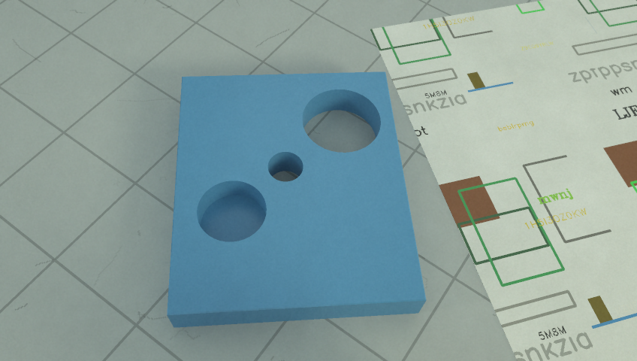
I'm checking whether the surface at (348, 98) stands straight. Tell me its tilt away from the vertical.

0 degrees.

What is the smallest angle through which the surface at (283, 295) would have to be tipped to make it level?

0 degrees.

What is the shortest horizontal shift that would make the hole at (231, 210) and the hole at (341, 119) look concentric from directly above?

3 inches.

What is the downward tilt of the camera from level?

59 degrees.

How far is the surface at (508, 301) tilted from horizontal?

0 degrees.

